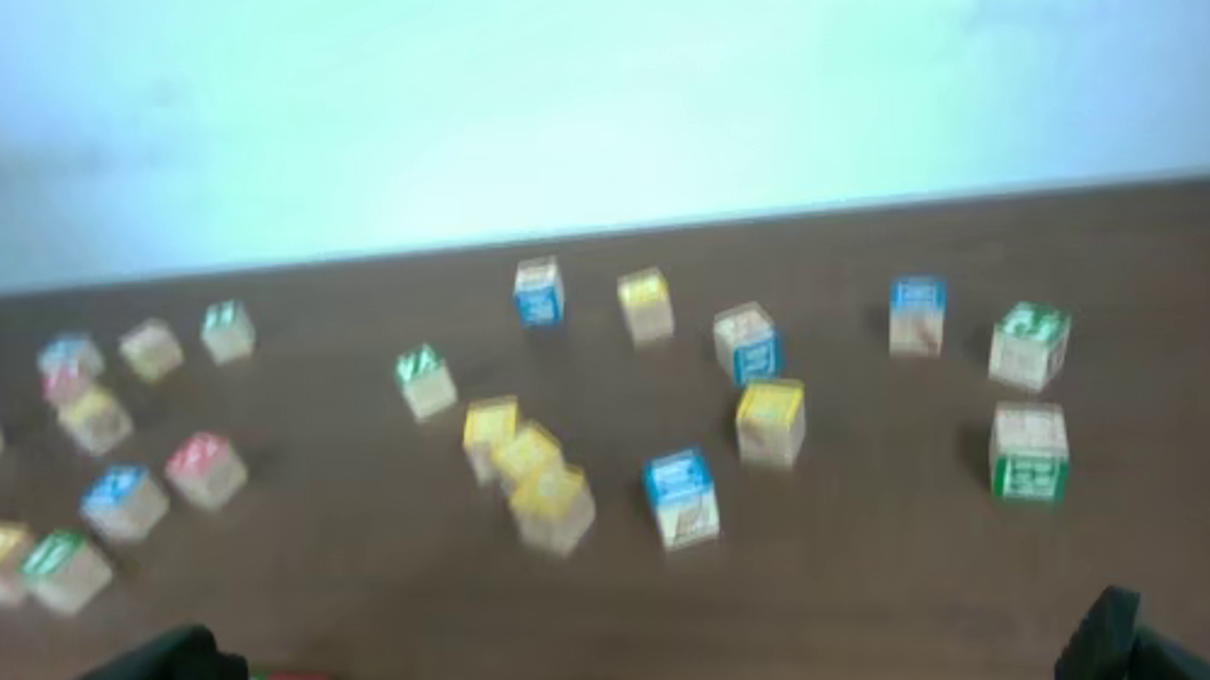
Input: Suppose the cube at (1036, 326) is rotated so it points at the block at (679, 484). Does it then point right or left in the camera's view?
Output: left
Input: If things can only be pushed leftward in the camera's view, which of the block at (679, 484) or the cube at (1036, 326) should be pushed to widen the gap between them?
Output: the block
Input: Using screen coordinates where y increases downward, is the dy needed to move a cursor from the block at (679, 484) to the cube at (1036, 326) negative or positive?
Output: negative
